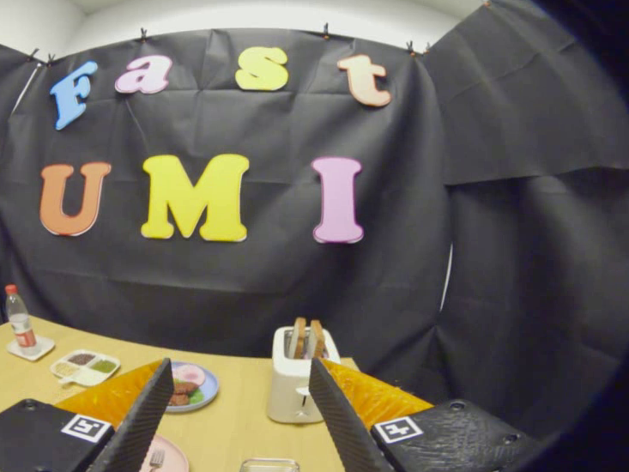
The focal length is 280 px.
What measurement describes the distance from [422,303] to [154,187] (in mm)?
1022

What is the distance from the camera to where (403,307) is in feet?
3.00

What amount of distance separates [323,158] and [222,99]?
42.1 centimetres

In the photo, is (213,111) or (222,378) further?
(213,111)

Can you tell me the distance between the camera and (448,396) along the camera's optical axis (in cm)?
70.7

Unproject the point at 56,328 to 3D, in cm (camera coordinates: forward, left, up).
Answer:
(53.1, 78.7, -34.5)

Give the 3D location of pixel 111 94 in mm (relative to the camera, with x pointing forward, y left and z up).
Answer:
(709, 736, 649)

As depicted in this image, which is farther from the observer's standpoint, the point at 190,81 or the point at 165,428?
the point at 190,81

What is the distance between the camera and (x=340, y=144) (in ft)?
2.94

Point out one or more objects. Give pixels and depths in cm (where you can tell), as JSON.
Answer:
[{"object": "pink plate", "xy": [168, 469]}, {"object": "toaster", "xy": [296, 376], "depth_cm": 39.4}]

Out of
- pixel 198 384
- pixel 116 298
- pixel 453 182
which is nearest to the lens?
pixel 198 384

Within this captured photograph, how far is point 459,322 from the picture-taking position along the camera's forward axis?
2.629ft

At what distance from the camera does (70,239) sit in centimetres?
68.6

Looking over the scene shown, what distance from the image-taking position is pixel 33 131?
61.6 cm

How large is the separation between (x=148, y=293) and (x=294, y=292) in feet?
1.55

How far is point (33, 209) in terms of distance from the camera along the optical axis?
2.084ft

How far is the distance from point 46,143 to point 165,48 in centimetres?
67.7

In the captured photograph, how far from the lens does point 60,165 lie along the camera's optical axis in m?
0.67
